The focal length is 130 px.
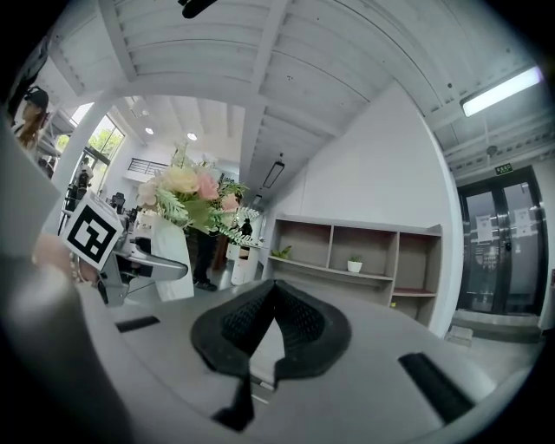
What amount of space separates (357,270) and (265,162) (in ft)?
9.171

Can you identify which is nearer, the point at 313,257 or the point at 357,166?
the point at 313,257

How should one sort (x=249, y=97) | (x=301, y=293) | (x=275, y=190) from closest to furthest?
1. (x=301, y=293)
2. (x=249, y=97)
3. (x=275, y=190)

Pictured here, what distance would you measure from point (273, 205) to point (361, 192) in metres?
3.432

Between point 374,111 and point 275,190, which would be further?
point 275,190

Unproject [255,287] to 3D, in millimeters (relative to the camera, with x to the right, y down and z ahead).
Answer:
(-18, 53, 93)

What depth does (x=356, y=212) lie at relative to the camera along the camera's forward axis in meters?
1.091

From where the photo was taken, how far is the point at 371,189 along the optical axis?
97.4 centimetres

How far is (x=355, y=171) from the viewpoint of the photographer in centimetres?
119.2

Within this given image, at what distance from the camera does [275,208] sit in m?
4.052

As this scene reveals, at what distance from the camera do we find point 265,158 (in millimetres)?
2654

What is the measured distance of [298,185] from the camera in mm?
2670

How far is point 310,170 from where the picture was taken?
231.4 centimetres

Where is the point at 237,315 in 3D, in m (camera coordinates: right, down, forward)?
(-0.023, 0.054, 0.062)

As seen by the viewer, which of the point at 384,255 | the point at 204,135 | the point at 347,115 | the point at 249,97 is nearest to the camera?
the point at 384,255

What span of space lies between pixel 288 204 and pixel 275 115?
1806 mm

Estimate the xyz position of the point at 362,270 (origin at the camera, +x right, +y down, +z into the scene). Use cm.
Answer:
(44.5, 27.8, 59.1)

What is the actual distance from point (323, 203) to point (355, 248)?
3.552 feet

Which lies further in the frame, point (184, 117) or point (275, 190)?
point (275, 190)

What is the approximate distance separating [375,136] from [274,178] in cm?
208.8

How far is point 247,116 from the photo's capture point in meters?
1.501

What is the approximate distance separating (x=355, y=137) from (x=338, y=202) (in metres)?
0.814

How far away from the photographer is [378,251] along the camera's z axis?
58.4cm
